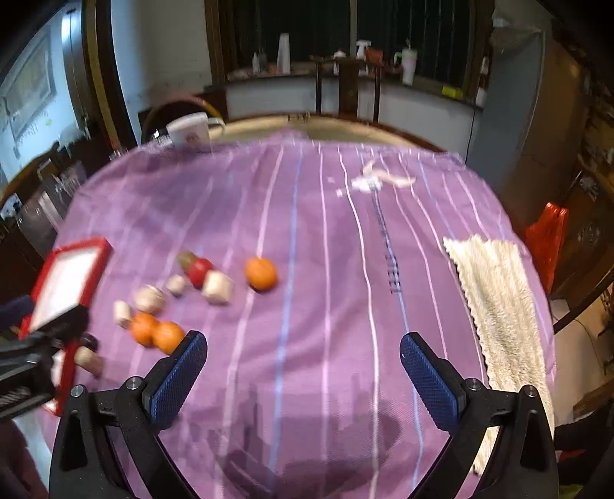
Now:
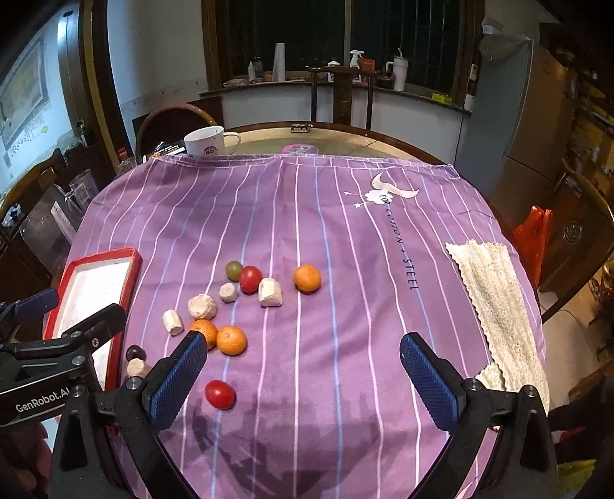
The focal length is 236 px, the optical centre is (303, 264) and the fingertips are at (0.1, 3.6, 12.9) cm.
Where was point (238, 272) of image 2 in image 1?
[191, 265]
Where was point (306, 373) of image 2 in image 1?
[244, 383]
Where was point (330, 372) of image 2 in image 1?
[272, 385]
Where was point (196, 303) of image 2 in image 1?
[144, 296]
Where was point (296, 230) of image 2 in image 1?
[262, 219]
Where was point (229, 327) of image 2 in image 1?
[167, 324]
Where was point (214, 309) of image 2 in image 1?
[159, 303]
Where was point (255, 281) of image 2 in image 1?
[202, 275]
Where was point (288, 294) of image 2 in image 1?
[239, 291]
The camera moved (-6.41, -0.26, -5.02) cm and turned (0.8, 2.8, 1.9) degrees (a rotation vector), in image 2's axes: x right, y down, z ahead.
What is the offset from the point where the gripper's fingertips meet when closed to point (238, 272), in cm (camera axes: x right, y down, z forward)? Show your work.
Match in image 1: (191, 265)
Lens distortion: too large to triangulate
Depth by eye ~ 30.8 cm
Right of the camera ~ -8.7 cm
Down from the camera ~ 1.1 cm
Offset = (right, down, depth) - fingertips = (-8.7, 1.1, 30.8) - (0.1, 3.6, 12.9) = (-8.8, -2.5, 17.9) cm
Would closing now pinch that exact spot? no
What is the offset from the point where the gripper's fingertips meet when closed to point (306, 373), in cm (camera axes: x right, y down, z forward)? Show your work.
Match in image 1: (244, 383)
Lens distortion: too large to triangulate
Depth by eye ~ 23.7 cm
Right of the camera ~ 0.4 cm
Down from the camera ~ 11.9 cm
Offset = (right, down, depth) - fingertips = (0.4, 11.9, 23.7) - (0.1, 3.6, 12.9) = (0.3, 8.3, 10.8) cm
Would closing now pinch that exact spot? no
